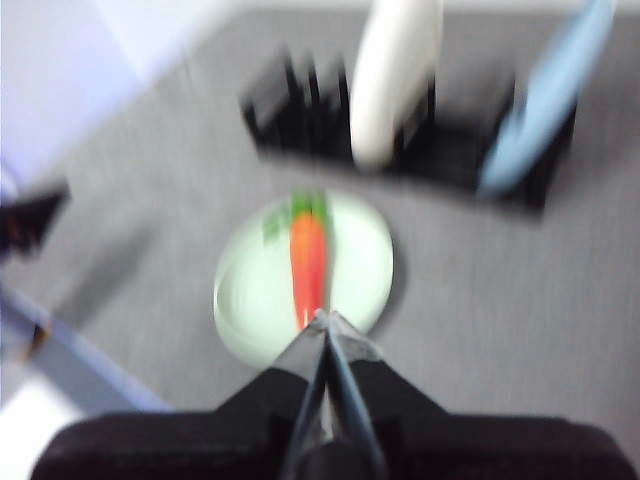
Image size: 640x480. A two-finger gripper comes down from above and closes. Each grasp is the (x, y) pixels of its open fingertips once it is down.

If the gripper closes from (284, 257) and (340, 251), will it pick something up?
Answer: Yes

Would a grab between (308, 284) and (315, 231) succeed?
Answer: No

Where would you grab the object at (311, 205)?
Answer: [[287, 263], [336, 253]]

